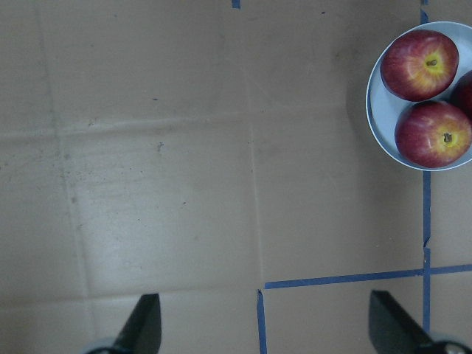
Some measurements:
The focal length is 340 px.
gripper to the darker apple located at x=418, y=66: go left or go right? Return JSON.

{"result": "right"}

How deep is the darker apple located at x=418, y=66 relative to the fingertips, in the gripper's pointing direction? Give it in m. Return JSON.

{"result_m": 0.227}

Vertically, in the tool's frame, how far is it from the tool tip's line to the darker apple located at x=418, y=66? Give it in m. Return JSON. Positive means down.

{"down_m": -0.155}

